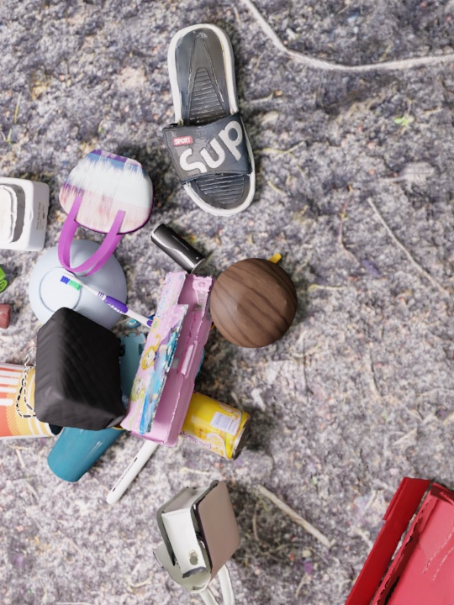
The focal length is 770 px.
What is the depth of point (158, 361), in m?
0.989
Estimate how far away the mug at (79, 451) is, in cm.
111.3
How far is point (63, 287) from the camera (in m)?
1.073
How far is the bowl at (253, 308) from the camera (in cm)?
99.9
